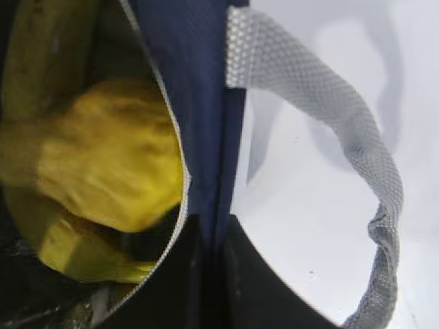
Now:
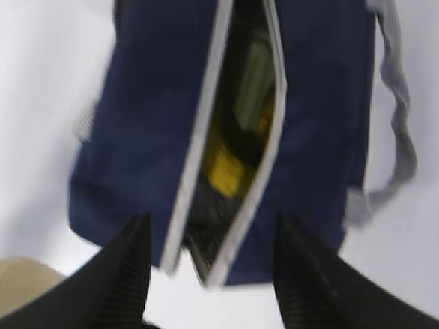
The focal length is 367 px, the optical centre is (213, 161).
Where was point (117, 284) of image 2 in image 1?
on the gripper
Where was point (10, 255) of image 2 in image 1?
out of view
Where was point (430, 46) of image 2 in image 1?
out of view
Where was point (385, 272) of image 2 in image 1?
out of view
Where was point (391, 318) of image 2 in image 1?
on the gripper
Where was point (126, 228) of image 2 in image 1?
on the gripper
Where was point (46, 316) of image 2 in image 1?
on the gripper
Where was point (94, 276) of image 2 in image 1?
on the gripper
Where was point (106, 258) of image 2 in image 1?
on the gripper
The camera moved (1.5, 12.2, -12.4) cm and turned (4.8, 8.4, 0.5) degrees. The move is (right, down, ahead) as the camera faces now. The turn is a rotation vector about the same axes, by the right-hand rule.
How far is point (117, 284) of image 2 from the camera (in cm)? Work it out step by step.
Match in image 1: it moves with the camera, so can't triangulate
Depth ≈ 8.4 cm
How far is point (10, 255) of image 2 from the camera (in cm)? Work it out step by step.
Match in image 1: out of view, so can't triangulate
Depth ≈ 41.1 cm
